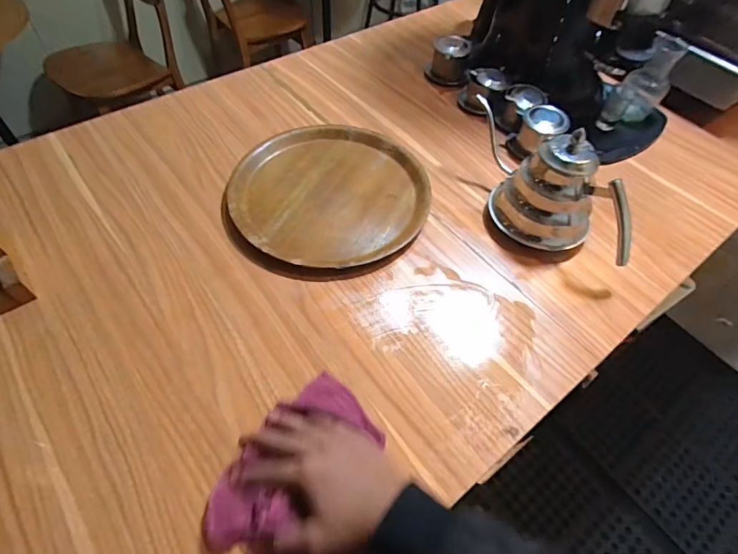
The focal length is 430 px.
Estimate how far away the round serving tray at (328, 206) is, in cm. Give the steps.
Edge pixels: (224, 197), (431, 197)
Actual size ~ 31.3 cm
Size in the image = 431 - 224 = 207 px
Depth = focal length * actual size / size in the image = 430 * 31.3 / 207 = 65.0 cm
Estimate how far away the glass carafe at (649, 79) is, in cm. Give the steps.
Edge pixels: (684, 41), (611, 123)
Actual size ~ 19.5 cm
Size in the image = sqrt((684 - 611)**2 + (123 - 41)**2) = 110 px
Depth = focal length * actual size / size in the image = 430 * 19.5 / 110 = 76.2 cm
